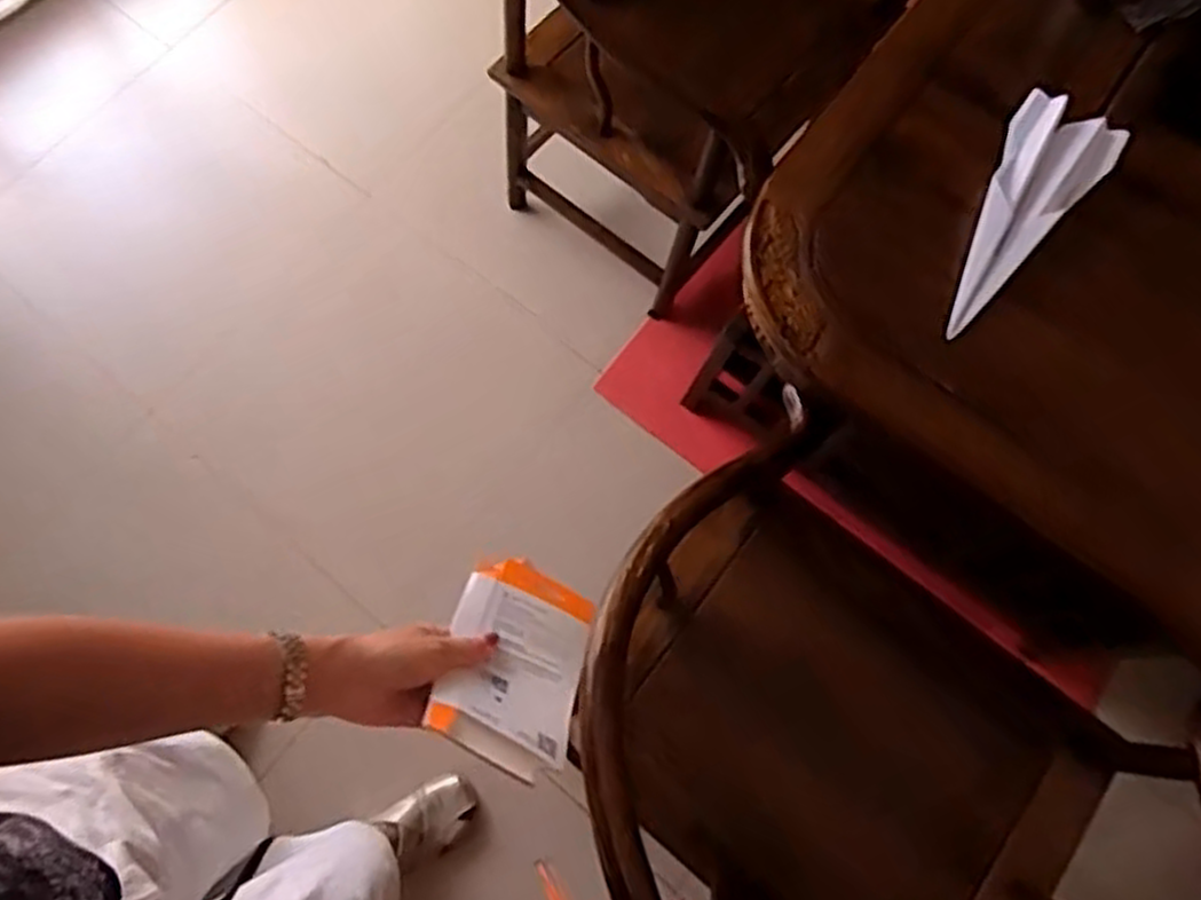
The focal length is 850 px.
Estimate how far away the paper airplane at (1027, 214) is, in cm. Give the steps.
Edges: (1108, 122), (946, 338)
Actual span ≈ 27.8 cm
Apparent span = √((1108 - 946)² + (338 - 122)²) = 270 px
Distance from the camera = focal length · actual span / apparent span = 850 · 27.8 / 270 = 87.5 cm
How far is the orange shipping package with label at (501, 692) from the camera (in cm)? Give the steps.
Edges: (542, 573), (488, 763)
Actual span ≈ 15.0 cm
Apparent span = √((542 - 488)² + (763 - 573)²) = 198 px
Distance from the camera = focal length · actual span / apparent span = 850 · 15.0 / 198 = 64.4 cm
